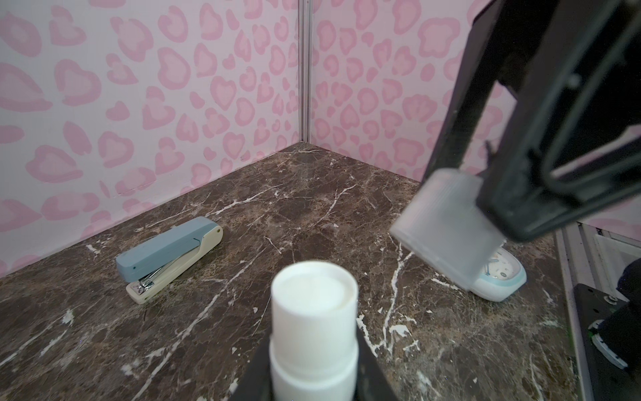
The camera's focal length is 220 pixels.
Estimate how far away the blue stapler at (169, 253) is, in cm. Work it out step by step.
Physical span ~ 6.7 cm
Edge pixels: (156, 236), (183, 271)
Apparent span = sqrt((183 - 156)**2 + (271 - 236)**2) = 44 px
Distance from the camera = focal length * physical span / apparent span = 220 * 6.7 / 44 = 33.5 cm
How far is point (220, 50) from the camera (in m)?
0.536
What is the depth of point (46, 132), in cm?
36.6
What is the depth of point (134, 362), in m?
0.266
